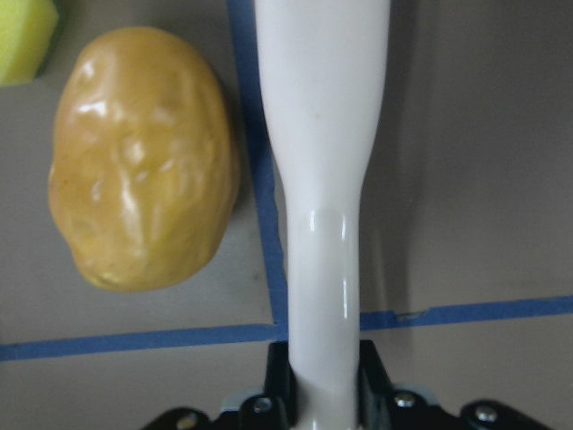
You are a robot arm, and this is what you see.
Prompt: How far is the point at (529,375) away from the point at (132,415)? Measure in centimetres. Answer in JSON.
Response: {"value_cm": 20.8}

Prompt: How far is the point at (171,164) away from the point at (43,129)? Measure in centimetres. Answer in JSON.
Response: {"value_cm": 8.2}

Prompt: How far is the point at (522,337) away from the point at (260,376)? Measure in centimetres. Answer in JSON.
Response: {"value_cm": 13.1}

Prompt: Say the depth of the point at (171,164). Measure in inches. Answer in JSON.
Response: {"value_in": 5.6}

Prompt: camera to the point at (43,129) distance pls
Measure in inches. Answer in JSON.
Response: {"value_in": 7.2}

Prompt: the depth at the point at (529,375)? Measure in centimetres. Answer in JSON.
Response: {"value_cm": 20.9}

